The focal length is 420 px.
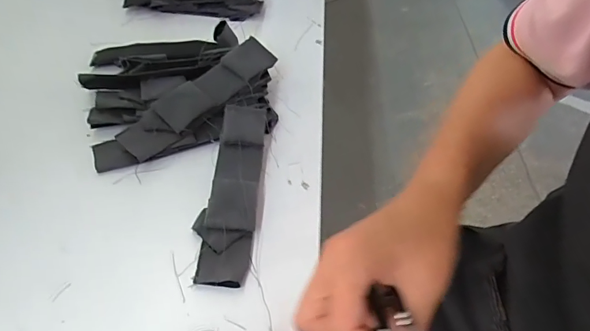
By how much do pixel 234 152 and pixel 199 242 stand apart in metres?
0.101

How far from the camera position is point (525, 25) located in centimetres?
31.8

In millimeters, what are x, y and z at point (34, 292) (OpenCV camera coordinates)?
(-216, 106, 353)

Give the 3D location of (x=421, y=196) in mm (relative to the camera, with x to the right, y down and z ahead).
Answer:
(74, 18, 247)

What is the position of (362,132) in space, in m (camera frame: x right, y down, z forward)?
(0.241, -0.118, 1.509)

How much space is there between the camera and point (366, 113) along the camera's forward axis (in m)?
1.534

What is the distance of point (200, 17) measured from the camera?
0.669m

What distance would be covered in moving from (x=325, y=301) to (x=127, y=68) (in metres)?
0.391

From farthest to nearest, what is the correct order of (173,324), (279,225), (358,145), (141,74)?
(358,145) > (141,74) > (279,225) > (173,324)

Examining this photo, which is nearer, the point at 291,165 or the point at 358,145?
the point at 291,165

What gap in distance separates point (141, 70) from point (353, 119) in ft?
3.559

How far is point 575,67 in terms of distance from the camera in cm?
29.2

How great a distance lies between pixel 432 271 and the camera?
0.224 meters

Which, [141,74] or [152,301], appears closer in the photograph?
[152,301]

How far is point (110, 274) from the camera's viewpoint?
0.367m

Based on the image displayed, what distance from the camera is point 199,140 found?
46.0cm

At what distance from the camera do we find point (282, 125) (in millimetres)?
492

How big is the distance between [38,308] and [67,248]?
5.4 cm

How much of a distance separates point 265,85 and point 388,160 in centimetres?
106.1

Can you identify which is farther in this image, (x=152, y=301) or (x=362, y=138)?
(x=362, y=138)

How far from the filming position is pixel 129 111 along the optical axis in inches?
18.69

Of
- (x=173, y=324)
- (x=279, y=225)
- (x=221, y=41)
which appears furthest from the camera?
(x=221, y=41)
